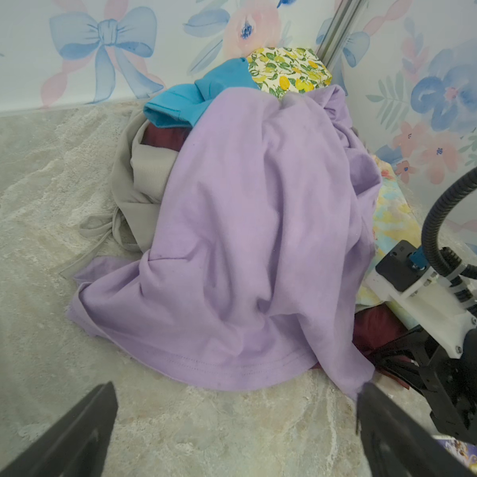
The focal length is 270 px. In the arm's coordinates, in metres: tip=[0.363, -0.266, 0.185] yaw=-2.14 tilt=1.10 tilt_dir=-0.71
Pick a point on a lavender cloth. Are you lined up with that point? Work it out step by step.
Lavender cloth: pixel (229, 307)
Spot straight below the gripper: (179, 427)
Offset right in the picture ≈ 0.029 m
Offset up in the picture ≈ 0.080 m
Picture right, in the arm's axes = (cos(yaw), sin(yaw)) = (cos(-2.14), sin(-2.14)) = (-0.539, -0.842)
Picture up, in the arm's axes = (-sin(yaw), cos(yaw)) = (0.842, -0.539)
Move = offset right × picture right + offset up × picture up = 0.029 × (-0.539, -0.842) + 0.080 × (0.842, -0.539) = (0.052, -0.068) m
Goal = tip + move = (0.363, -0.266) + (0.052, -0.068) = (0.415, -0.334) m
Distance to move = √(0.052² + (-0.068)²) = 0.086 m
Lined up (within 0.02 m)? 0.086 ≥ 0.02, so no
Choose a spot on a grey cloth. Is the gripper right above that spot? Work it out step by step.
Grey cloth: pixel (142, 166)
Spot straight below the gripper: (179, 427)
Offset right in the picture ≈ -0.061 m
Offset up in the picture ≈ 0.168 m
Picture right, in the arm's axes = (cos(yaw), sin(yaw)) = (cos(-2.14), sin(-2.14)) = (-0.539, -0.842)
Picture up, in the arm's axes = (-sin(yaw), cos(yaw)) = (0.842, -0.539)
Move = offset right × picture right + offset up × picture up = -0.061 × (-0.539, -0.842) + 0.168 × (0.842, -0.539) = (0.174, -0.039) m
Goal = tip + move = (0.363, -0.266) + (0.174, -0.039) = (0.537, -0.305) m
Distance to move = √(0.174² + (-0.039)²) = 0.178 m
Lined up (within 0.02 m)? 0.178 ≥ 0.02, so no
